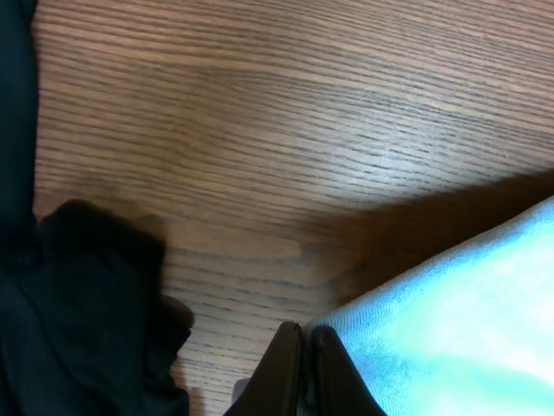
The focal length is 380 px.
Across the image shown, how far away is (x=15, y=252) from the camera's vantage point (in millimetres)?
191

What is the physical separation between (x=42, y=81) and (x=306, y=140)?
142 millimetres

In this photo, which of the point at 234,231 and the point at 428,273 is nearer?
the point at 428,273

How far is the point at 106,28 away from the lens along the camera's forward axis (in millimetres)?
201

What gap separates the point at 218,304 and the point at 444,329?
12.9cm

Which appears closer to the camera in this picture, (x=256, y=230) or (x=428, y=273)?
(x=428, y=273)

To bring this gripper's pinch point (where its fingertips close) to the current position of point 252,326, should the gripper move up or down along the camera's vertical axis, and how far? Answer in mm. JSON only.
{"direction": "down", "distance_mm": 36}

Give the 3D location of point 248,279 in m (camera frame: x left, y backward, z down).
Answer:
(0.016, -0.219, 0.041)

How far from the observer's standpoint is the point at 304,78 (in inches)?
7.93

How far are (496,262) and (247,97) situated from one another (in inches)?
6.33

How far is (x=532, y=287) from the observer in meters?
0.196

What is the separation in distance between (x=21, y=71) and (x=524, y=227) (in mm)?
268

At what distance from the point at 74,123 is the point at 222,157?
8.0 centimetres

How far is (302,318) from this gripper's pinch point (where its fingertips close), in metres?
0.131

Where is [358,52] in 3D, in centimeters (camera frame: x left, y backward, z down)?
(-4.4, -19.8, -8.3)

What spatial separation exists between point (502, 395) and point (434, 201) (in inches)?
5.03

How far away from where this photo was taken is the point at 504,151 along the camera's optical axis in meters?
0.203

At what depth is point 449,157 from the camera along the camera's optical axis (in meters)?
0.205

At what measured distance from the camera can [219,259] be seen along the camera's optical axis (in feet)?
0.716

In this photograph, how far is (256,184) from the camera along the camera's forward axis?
211mm

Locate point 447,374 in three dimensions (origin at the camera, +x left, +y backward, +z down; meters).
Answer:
(-0.100, -0.212, 0.098)

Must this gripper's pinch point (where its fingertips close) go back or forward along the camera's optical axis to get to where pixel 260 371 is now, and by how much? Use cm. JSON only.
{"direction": "back", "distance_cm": 2.6}

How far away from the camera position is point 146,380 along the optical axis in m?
0.210

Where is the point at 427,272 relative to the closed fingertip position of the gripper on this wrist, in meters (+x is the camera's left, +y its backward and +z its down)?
(-0.072, -0.096, 0.000)

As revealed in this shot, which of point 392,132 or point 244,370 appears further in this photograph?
point 244,370
